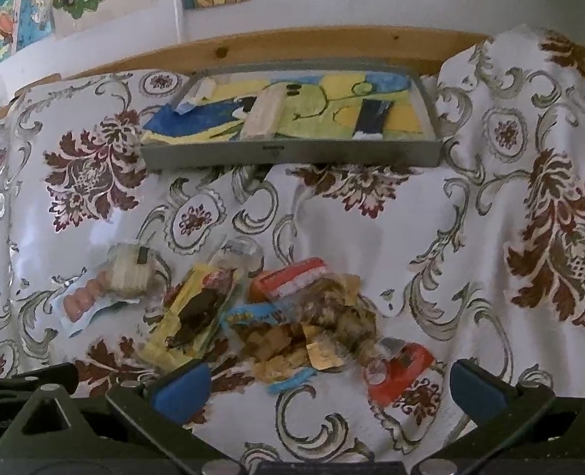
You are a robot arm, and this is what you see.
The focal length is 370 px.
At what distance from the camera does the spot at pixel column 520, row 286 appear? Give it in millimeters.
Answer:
250 millimeters
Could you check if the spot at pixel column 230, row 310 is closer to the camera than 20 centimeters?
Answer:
No
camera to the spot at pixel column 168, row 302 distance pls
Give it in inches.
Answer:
13.0 inches
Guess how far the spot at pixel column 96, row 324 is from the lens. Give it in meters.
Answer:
0.313 meters
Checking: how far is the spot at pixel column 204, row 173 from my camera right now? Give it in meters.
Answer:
0.447 meters
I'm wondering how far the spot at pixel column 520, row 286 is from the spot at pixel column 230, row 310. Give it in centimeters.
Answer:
23.9 centimeters
